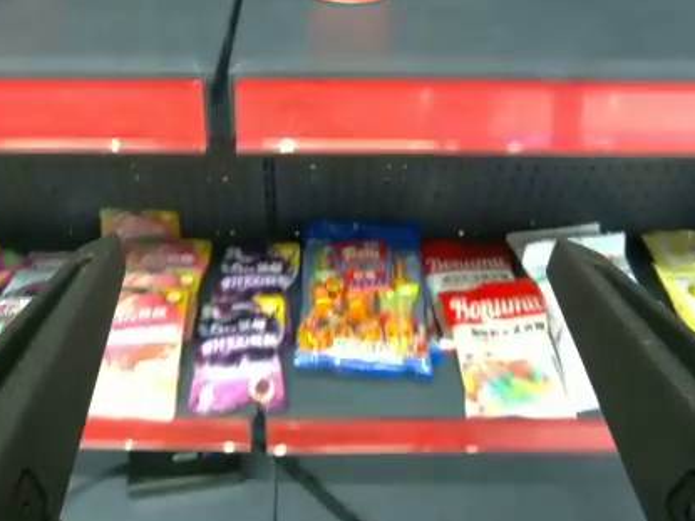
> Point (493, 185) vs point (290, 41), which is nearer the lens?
Point (290, 41)
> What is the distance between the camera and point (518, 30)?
356 millimeters
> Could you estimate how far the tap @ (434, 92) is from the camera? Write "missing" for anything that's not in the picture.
missing
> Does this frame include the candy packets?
Yep
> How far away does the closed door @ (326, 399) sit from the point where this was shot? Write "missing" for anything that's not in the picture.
missing
